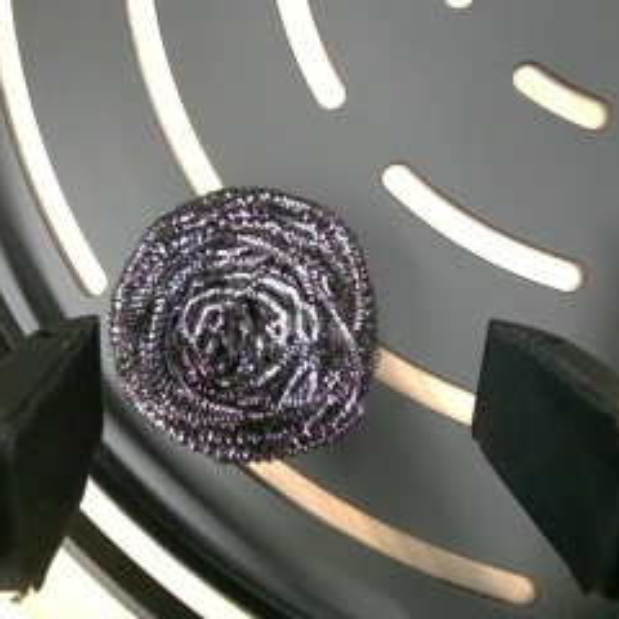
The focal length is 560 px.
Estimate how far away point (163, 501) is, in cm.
15.4
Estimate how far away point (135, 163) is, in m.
0.154
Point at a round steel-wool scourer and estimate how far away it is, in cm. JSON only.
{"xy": [243, 339], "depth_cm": 11.1}
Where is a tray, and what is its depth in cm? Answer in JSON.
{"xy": [488, 156], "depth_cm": 14.3}
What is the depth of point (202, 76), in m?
0.151
